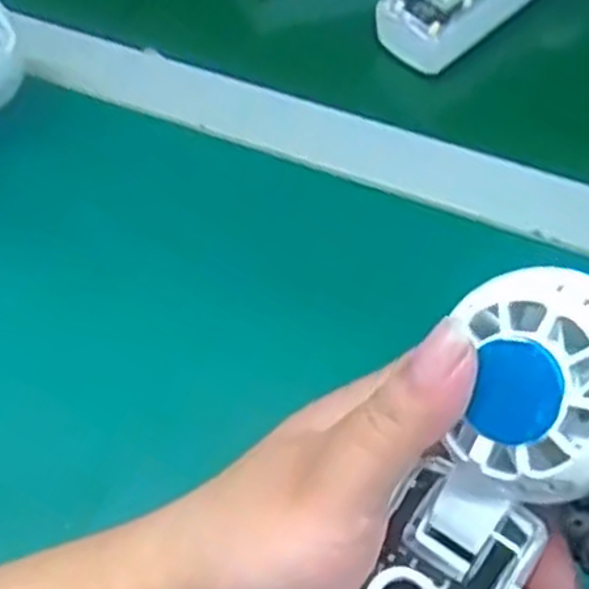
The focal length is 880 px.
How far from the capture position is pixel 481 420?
228mm

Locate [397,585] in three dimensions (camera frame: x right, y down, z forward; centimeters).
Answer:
(3.0, 8.5, 24.6)

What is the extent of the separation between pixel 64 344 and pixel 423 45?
26.7cm

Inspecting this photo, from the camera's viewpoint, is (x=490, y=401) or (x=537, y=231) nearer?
(x=490, y=401)

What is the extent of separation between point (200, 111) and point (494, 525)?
0.32 metres

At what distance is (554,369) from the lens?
0.22 meters

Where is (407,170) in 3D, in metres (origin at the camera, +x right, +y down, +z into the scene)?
(0.059, -0.062, 0.465)

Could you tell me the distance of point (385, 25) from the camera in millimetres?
504

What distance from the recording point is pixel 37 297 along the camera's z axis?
1.697ft

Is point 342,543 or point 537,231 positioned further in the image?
point 537,231

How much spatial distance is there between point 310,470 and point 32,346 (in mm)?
331

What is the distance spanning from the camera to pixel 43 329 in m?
0.52

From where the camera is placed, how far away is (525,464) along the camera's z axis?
0.22 m

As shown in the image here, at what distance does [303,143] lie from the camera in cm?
48.1

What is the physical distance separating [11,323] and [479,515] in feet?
1.15

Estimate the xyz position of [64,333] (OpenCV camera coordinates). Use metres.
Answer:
(-0.137, 0.025, 0.529)

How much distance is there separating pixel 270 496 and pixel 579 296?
9.9cm

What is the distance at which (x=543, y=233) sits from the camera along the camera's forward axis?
42.9 cm

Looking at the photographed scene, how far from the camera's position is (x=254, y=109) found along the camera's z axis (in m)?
0.49
